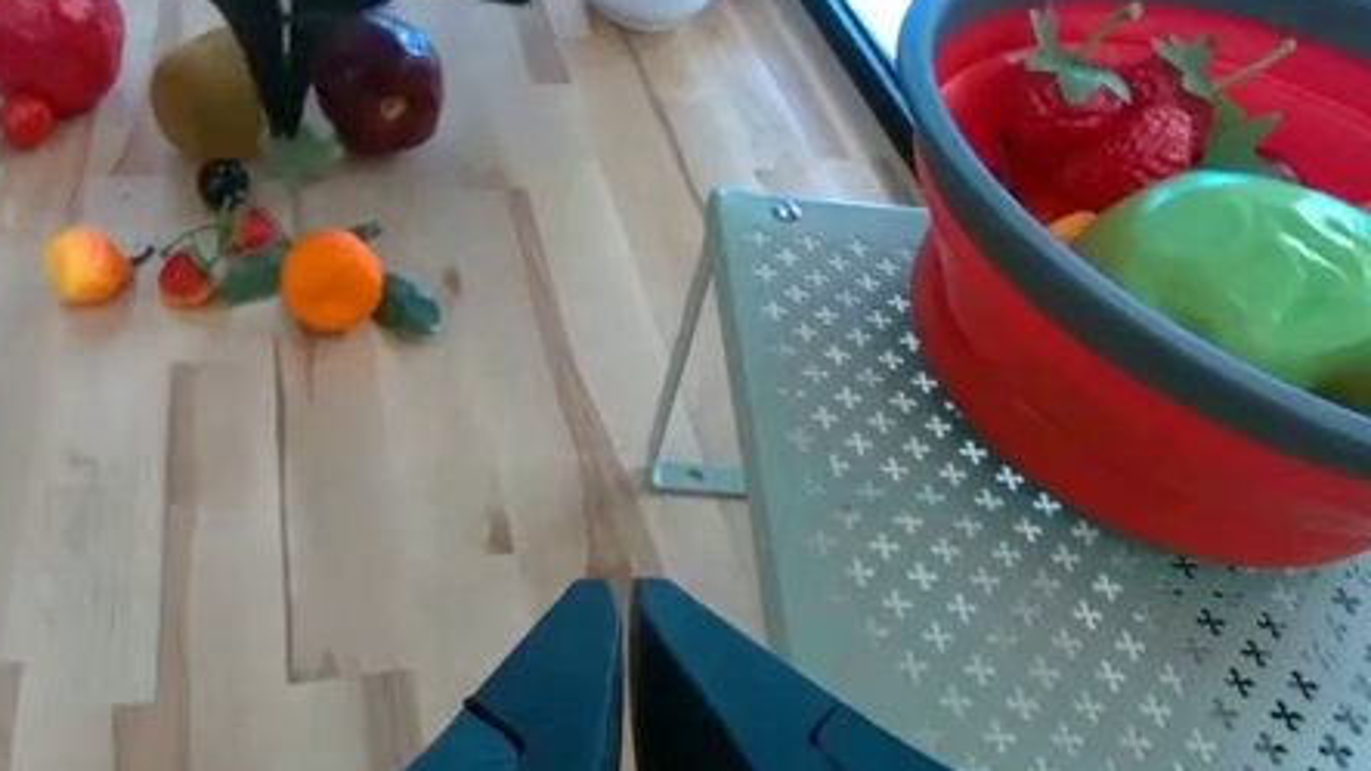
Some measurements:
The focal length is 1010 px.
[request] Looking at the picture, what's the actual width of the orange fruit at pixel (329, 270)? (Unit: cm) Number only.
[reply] 4.2
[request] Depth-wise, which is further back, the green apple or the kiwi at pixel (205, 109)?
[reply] kiwi
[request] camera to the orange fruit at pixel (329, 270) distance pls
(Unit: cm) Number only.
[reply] 42.5
